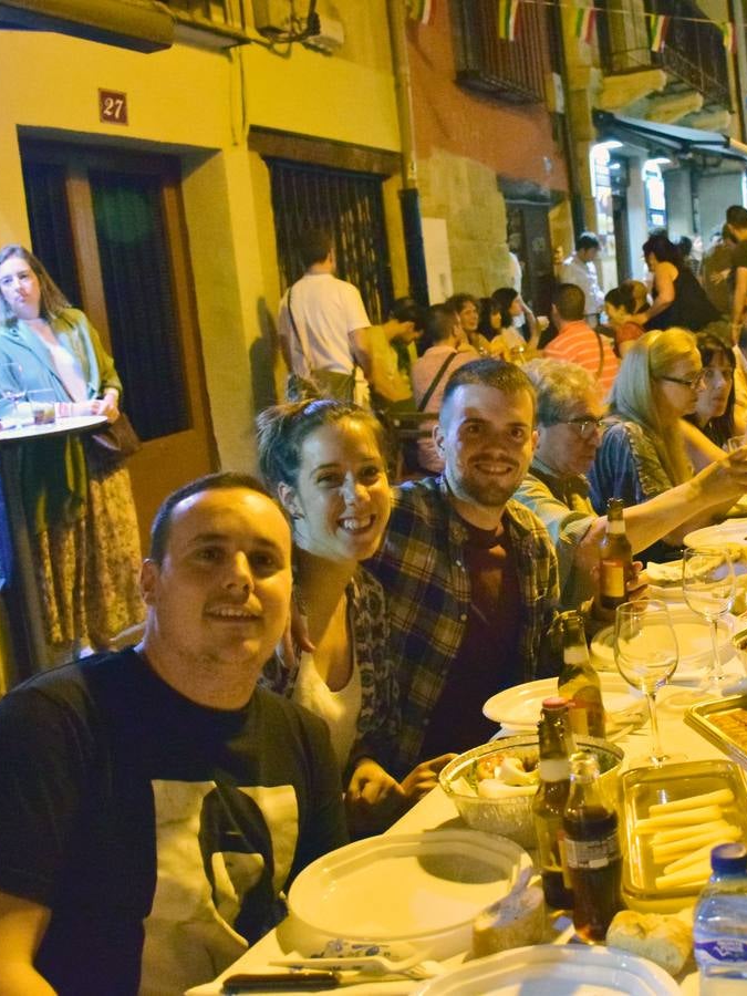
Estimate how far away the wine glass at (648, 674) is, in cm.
208.4
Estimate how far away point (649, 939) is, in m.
1.477
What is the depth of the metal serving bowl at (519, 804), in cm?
185.5
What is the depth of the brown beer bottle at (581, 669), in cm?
216.8
